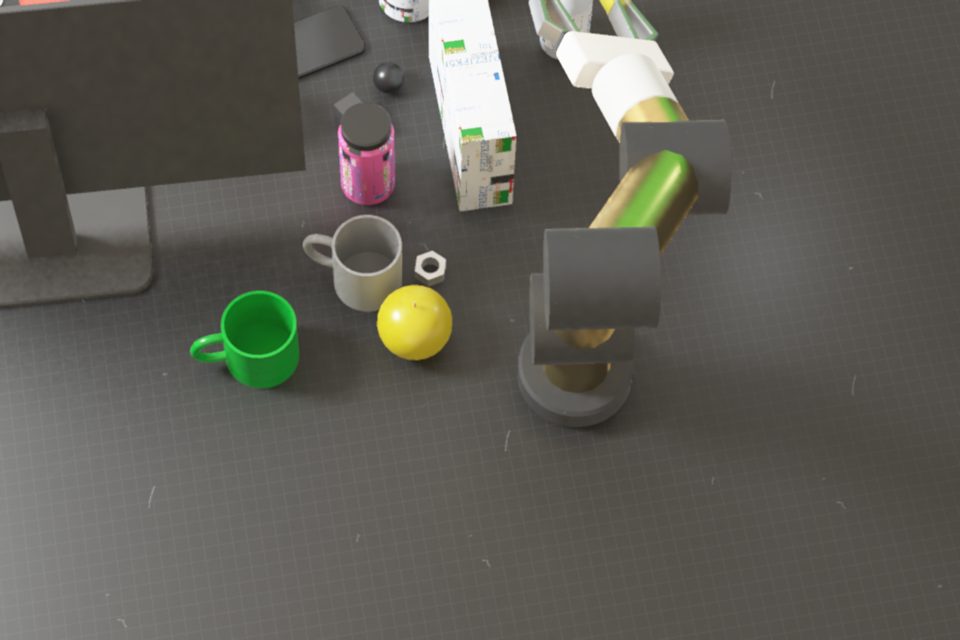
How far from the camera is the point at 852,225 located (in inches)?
117.57

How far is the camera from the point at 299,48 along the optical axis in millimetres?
3072

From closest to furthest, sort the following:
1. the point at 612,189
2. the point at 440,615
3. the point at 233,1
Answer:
the point at 233,1
the point at 440,615
the point at 612,189

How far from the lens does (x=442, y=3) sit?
9.620 feet

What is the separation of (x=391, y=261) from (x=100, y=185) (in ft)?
1.102

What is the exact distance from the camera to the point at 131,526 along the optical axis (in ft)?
9.193

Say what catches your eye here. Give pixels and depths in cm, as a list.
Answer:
- mug (255, 340): 290.1 cm
- jar (367, 153): 288.4 cm

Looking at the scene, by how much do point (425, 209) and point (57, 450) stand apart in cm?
49.9

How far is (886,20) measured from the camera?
10.218 feet

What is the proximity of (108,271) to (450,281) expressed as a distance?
1.255ft

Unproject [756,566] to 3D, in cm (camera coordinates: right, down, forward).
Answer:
(29.5, 26.3, 279.4)

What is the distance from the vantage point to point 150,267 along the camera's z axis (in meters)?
2.934

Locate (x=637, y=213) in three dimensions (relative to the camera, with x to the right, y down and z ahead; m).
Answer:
(0.152, -0.103, 2.527)

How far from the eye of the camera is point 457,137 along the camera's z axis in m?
2.887

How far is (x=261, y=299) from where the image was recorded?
286.0 centimetres

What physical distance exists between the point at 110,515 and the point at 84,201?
38.4 cm

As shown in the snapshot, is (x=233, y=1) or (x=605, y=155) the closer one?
(x=233, y=1)

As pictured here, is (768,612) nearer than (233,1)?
No
